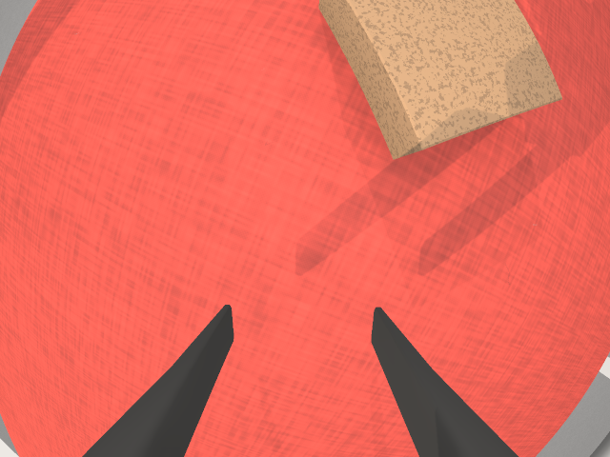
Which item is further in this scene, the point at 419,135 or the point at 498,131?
the point at 498,131

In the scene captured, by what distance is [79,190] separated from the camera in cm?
13.4

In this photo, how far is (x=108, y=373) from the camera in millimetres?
151

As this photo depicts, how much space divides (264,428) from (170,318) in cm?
9.5

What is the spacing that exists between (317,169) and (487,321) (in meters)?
0.136

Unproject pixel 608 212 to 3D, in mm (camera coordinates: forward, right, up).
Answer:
(134, 242, 13)

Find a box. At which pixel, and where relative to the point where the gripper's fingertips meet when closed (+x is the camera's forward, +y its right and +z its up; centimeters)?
[440,65], offset (-2.7, 5.3, 10.5)

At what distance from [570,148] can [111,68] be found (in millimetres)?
299

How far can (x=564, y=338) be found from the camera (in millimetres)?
147

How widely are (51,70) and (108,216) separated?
0.409ft

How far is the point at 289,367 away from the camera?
14.7cm

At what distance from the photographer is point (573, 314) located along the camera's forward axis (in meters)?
0.145

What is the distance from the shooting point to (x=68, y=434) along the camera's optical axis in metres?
0.166

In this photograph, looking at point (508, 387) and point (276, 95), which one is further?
point (508, 387)

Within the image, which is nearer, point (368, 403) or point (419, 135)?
point (419, 135)

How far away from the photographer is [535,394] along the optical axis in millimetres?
155

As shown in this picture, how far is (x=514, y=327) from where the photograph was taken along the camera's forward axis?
14.5cm

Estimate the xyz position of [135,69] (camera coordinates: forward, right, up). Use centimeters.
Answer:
(12.5, -9.7, 9.0)
